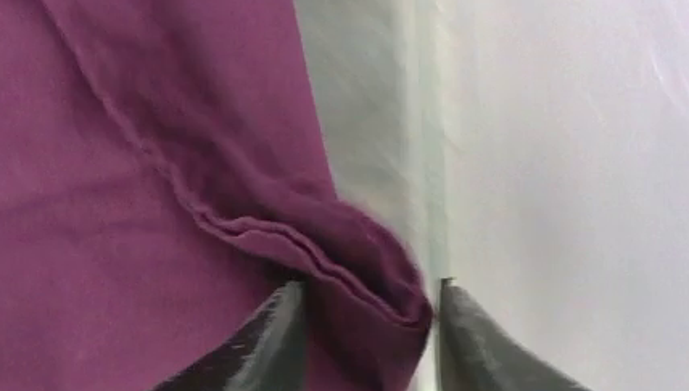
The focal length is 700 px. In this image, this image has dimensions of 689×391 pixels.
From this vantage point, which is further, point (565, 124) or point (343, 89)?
point (343, 89)

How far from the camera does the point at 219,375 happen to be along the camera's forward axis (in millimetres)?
95

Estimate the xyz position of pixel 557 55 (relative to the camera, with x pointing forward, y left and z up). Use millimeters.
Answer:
(343, -106, 69)

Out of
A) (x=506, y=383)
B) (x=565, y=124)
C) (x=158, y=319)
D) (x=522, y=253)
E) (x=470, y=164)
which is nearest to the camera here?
(x=506, y=383)

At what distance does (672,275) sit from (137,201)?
20.2 centimetres

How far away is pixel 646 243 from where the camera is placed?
0.925ft

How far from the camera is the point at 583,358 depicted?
317mm

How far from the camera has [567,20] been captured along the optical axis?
0.337 metres

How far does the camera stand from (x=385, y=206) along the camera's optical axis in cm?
37.7

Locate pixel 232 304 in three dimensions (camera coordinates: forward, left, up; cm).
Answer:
(21.5, 3.4, -3.4)

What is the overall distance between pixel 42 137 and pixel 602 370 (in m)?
0.247

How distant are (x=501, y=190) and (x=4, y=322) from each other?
0.256 metres

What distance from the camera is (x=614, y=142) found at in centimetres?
30.2

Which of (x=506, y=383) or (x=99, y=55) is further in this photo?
(x=99, y=55)

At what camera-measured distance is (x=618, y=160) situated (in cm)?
29.9

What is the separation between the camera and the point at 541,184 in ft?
1.153

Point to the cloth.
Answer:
(358, 275)

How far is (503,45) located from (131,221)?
243 millimetres
